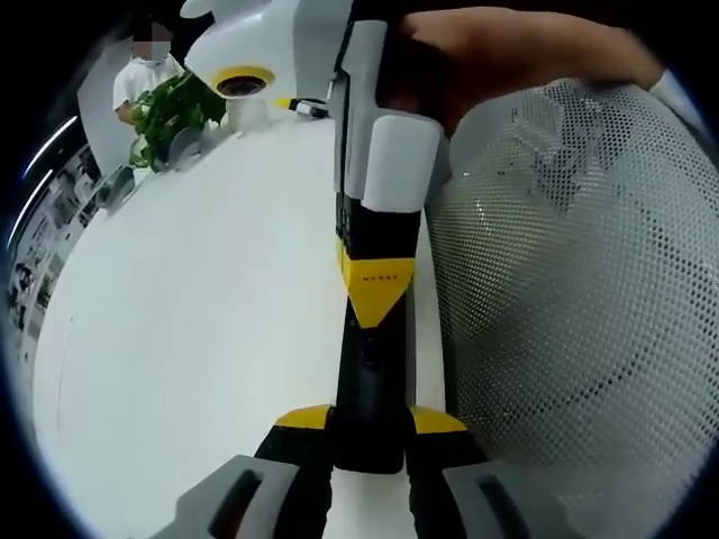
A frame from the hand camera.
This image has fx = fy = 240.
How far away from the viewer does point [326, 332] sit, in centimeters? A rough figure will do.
15
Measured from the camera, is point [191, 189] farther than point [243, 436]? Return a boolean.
True
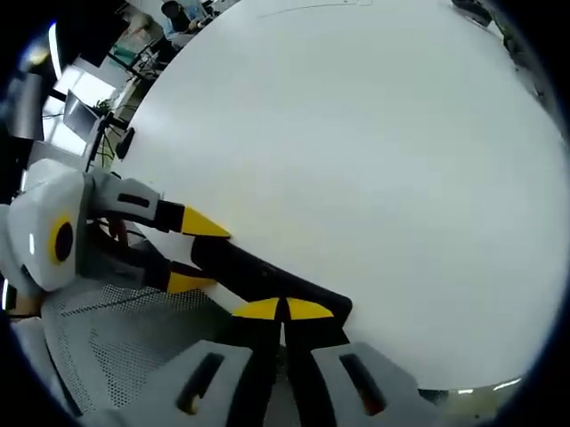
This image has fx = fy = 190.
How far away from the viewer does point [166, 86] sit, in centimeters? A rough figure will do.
37
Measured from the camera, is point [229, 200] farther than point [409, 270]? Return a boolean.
True
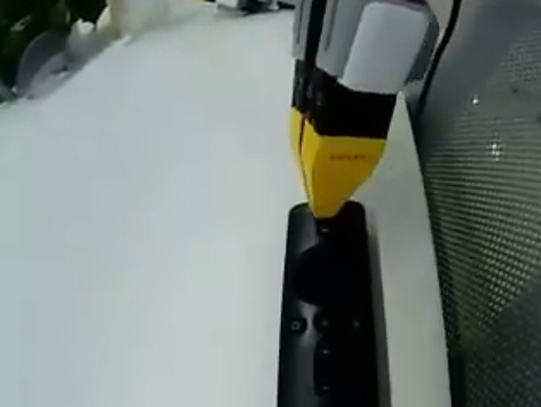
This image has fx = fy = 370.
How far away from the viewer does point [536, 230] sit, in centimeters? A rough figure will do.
12
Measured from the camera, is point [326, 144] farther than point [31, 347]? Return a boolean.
False
